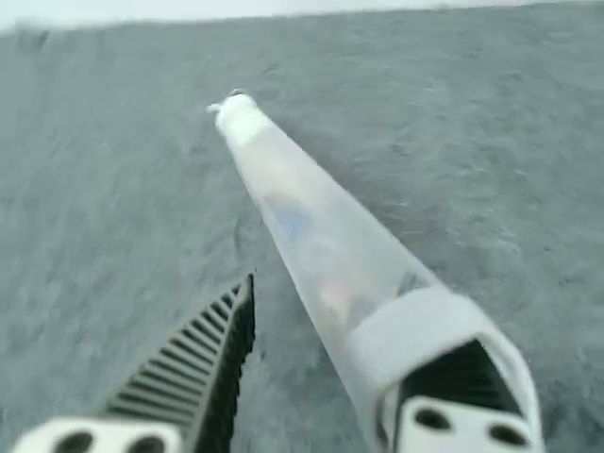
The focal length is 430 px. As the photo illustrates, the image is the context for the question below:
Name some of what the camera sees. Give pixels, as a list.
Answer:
- pouch [315,245]

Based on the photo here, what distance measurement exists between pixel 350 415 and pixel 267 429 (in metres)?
0.049

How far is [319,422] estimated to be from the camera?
0.807 feet

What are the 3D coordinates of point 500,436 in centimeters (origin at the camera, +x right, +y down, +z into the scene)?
(3.2, 3.4, 7.0)

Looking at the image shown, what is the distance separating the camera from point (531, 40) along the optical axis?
1.188 feet

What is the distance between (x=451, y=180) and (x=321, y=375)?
6.43 inches

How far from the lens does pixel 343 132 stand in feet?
1.079

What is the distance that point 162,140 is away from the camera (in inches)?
13.11

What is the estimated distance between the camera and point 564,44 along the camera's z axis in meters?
0.358

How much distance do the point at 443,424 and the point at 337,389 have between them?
0.191m

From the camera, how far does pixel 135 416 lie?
0.080m

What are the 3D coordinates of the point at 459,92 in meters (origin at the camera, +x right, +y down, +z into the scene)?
(0.125, -0.110, 0.340)

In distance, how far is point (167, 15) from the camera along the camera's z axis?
0.388 m

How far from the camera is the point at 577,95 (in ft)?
1.095

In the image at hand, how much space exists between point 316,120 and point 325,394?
202mm

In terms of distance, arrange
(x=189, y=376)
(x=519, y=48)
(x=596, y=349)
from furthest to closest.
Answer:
(x=519, y=48) > (x=596, y=349) > (x=189, y=376)

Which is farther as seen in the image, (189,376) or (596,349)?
(596,349)
